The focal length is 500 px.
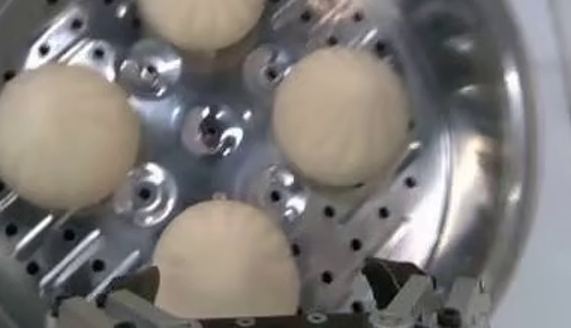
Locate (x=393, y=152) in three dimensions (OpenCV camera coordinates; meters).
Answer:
(0.056, -0.006, 0.266)

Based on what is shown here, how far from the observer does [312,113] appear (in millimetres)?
257

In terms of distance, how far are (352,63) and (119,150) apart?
4.97 inches

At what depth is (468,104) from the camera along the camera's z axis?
0.871 feet

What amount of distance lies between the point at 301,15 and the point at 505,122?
13.0 centimetres

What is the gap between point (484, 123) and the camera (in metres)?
0.256

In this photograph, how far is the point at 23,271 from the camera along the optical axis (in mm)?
245

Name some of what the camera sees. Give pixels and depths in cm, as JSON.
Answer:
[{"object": "steamer floor", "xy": [206, 129], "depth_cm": 27.9}]

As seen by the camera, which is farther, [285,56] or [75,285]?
[285,56]

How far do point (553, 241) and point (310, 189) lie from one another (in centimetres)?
30.6

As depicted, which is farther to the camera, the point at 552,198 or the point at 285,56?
the point at 552,198

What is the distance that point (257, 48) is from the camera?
11.57 inches

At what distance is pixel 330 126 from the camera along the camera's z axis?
252 millimetres

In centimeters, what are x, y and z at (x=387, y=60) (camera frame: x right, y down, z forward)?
(5.9, -6.0, 29.5)

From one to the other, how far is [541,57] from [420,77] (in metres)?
0.299

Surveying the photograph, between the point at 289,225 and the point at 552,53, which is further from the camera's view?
the point at 552,53

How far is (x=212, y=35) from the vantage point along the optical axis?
262 millimetres

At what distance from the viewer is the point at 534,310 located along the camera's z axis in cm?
45.7
